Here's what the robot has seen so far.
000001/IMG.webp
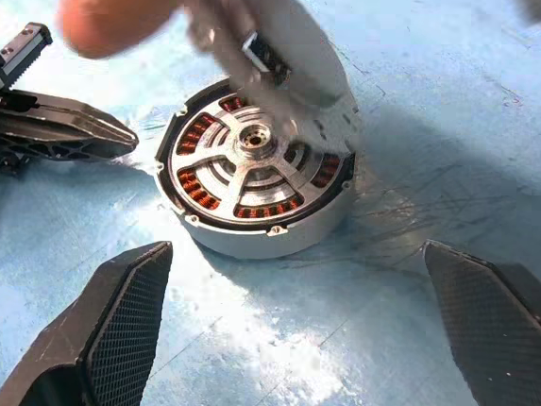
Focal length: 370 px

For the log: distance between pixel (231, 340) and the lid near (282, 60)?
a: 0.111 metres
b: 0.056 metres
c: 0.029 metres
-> a
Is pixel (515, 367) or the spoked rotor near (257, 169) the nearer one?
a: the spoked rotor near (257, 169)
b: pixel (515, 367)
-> b
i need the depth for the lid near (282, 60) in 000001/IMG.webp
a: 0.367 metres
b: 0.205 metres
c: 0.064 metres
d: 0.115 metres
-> d
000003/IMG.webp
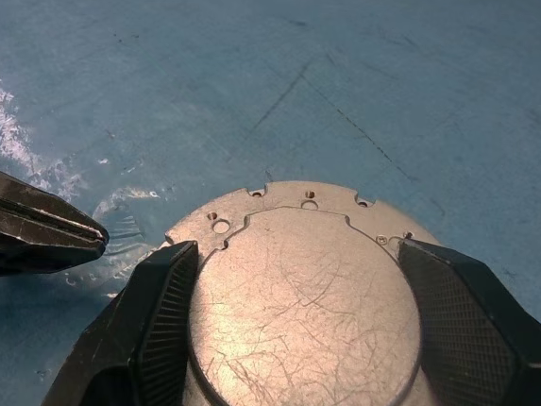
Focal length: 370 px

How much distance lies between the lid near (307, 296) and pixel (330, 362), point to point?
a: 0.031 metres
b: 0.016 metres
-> b
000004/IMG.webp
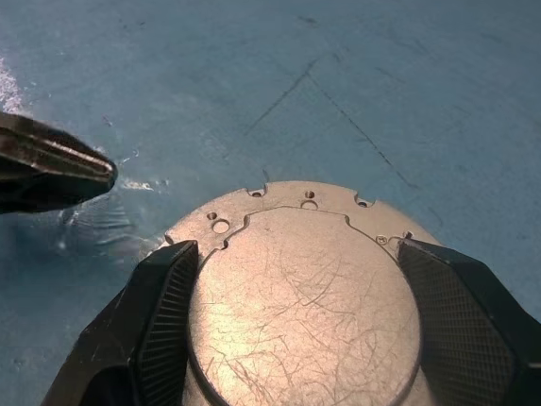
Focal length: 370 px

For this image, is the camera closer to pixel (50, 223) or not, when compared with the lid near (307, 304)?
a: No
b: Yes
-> a
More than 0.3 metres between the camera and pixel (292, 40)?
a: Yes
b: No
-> b
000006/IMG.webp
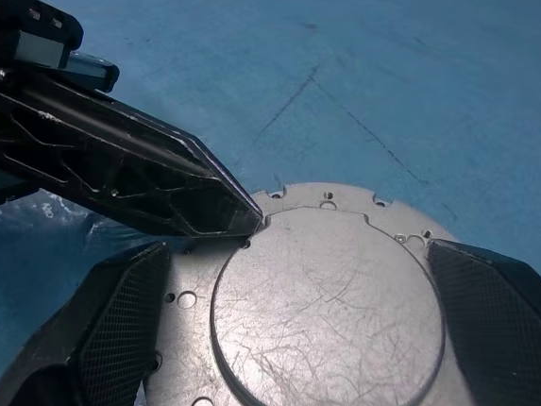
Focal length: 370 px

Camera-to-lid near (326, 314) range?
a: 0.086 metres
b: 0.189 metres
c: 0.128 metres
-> a
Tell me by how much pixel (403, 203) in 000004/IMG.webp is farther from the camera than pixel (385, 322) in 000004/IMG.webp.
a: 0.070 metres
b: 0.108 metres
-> a
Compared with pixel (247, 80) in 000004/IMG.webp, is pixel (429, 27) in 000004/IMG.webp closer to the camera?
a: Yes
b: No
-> b
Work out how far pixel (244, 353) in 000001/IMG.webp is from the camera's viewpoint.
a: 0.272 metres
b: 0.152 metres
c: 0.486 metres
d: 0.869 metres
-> b
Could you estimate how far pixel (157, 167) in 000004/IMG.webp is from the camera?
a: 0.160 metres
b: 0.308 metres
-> a
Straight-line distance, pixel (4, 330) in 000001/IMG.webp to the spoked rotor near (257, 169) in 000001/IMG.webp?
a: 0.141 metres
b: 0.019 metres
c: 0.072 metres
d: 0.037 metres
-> a
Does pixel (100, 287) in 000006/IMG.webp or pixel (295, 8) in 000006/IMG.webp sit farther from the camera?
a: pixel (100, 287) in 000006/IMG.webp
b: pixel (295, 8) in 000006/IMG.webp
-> b
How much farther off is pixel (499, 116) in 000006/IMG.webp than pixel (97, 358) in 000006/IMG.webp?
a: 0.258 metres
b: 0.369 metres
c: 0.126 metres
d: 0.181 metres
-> c
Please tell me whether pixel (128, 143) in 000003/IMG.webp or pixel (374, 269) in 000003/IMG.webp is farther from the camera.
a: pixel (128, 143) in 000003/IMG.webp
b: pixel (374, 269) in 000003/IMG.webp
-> a
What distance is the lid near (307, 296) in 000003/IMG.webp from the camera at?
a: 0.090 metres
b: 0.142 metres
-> a
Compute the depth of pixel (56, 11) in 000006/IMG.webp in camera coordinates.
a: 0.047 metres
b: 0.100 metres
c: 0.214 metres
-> b
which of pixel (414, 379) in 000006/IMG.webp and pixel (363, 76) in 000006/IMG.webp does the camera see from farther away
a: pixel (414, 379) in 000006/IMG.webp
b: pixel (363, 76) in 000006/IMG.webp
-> b
